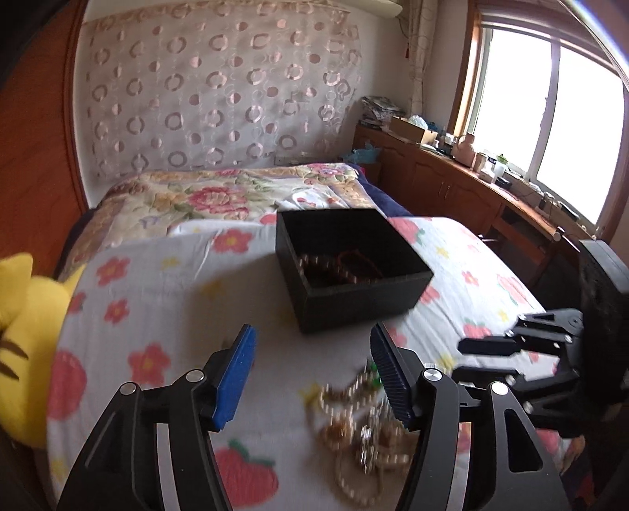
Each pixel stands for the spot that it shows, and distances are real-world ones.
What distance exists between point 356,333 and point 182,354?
0.16 metres

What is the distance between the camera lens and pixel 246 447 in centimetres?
13.0

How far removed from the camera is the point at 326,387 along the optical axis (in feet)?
0.58

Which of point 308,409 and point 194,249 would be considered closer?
point 308,409

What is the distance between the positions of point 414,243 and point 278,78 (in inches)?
73.60

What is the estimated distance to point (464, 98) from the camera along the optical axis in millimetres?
1307

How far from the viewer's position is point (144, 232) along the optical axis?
68.1 centimetres

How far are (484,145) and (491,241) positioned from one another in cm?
111.6

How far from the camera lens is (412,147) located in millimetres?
1497

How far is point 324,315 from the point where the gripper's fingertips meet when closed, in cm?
6.7

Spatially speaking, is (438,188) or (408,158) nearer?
(438,188)

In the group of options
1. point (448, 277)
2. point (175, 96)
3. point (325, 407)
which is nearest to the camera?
point (325, 407)

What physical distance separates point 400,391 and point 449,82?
2.30 m

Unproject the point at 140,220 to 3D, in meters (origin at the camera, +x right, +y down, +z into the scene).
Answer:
(-0.647, -0.174, 0.722)

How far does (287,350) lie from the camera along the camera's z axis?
19.8 cm

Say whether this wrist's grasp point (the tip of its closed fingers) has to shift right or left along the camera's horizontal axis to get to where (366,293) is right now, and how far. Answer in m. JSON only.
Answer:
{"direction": "right", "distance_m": 0.043}

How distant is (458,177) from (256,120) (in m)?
1.55

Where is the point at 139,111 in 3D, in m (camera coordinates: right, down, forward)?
(-1.310, -1.171, 1.160)

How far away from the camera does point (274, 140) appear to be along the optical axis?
1.83 metres

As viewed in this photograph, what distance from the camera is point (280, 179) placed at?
3.877 ft

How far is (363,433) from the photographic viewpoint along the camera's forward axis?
0.14m

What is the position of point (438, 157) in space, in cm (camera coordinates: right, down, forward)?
(82.6, -72.7, 133.5)

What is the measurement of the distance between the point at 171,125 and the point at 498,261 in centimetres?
205.7

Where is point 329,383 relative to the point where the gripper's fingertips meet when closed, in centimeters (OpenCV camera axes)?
(1.2, 5.9, 4.9)

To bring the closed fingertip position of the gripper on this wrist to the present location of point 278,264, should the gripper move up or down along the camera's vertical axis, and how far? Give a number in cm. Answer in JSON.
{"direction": "up", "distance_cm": 3.8}

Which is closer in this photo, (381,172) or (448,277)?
(448,277)

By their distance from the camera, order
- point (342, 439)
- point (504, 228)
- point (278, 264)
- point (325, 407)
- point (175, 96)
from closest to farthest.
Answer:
point (342, 439)
point (325, 407)
point (278, 264)
point (504, 228)
point (175, 96)
